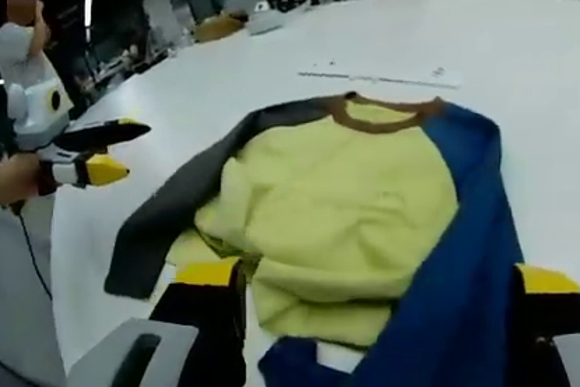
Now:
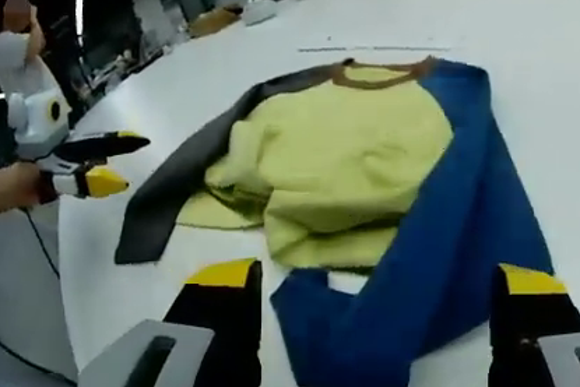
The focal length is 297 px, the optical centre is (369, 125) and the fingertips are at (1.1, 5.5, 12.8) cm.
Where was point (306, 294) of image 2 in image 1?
[295, 366]
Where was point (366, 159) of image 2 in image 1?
[362, 226]
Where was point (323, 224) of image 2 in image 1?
[314, 296]
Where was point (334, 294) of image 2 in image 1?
[325, 370]
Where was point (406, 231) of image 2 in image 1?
[404, 306]
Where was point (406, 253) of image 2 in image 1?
[404, 329]
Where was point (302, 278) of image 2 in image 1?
[291, 349]
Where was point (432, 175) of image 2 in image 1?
[430, 253]
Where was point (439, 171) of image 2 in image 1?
[439, 243]
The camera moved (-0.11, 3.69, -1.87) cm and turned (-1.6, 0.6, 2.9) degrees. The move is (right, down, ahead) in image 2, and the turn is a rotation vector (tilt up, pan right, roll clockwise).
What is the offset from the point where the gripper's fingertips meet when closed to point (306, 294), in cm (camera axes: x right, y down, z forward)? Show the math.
Same point in image 1: (295, 366)
Lens distortion: too large to triangulate
Estimated depth ~ 14.1 cm
Right of the camera ~ -3.4 cm
Down from the camera ~ 9.2 cm
Offset = (right, down, depth) - fingertips = (-3.4, 9.2, 14.1) - (1.1, 5.5, 12.8) = (-4.5, 3.7, 1.3) cm
Between the fingers? no
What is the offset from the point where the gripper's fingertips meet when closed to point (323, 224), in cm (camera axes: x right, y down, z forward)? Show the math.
Same point in image 1: (314, 296)
Lens distortion: too large to triangulate
Estimated depth ~ 17.3 cm
Right of the camera ~ -2.8 cm
Down from the camera ~ 6.0 cm
Offset = (right, down, depth) - fingertips = (-2.8, 6.0, 17.3) - (1.1, 5.5, 12.8) = (-3.9, 0.5, 4.5) cm
Between the fingers? no
